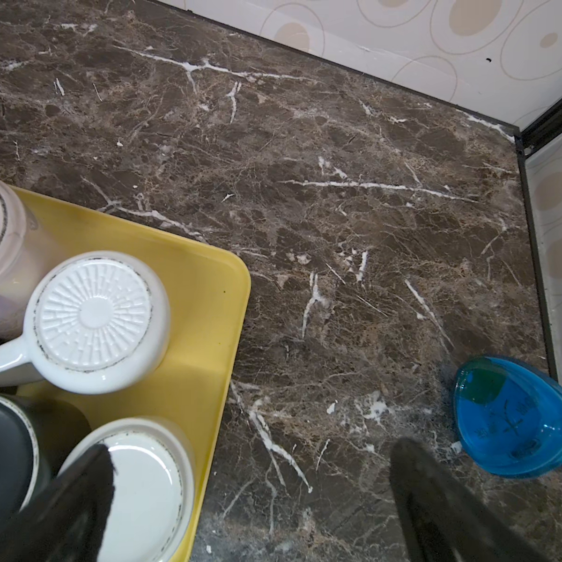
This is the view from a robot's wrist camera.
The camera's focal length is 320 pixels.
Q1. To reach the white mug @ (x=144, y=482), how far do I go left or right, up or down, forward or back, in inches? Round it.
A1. 2 to the left, 4 down, 2 forward

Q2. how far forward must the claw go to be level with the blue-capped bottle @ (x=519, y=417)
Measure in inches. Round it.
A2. 5

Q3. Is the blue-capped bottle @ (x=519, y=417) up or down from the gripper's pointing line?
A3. down

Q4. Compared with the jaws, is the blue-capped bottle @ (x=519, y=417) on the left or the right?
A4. right

